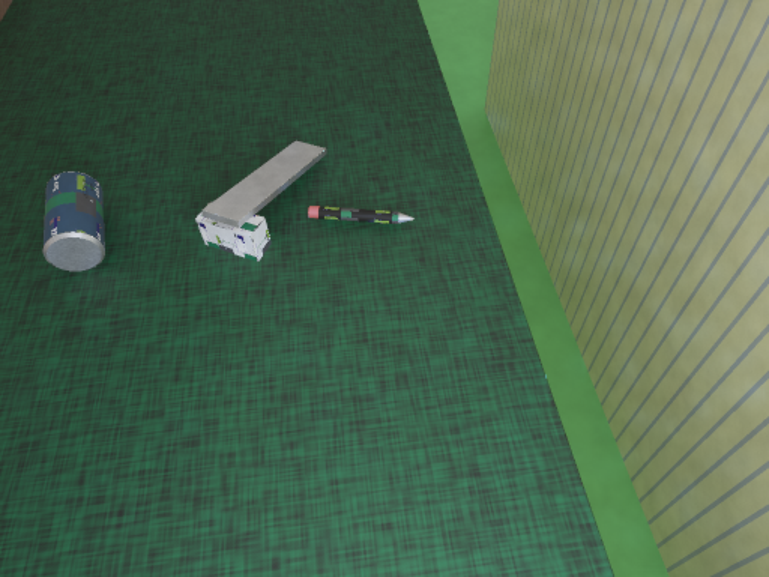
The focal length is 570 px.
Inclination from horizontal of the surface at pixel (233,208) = 14°
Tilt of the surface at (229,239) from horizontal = 90°
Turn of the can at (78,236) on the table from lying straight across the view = 72°
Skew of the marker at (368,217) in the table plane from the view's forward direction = 81°
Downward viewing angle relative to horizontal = 52°
